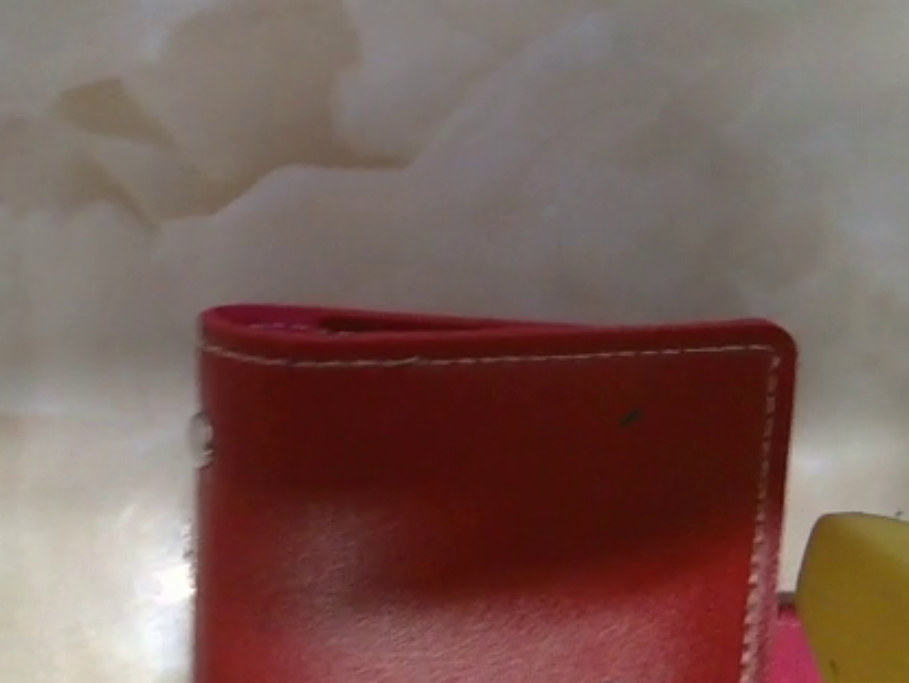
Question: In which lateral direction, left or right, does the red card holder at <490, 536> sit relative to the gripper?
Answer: Right.

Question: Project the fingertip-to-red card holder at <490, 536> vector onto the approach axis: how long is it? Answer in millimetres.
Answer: 9 millimeters.

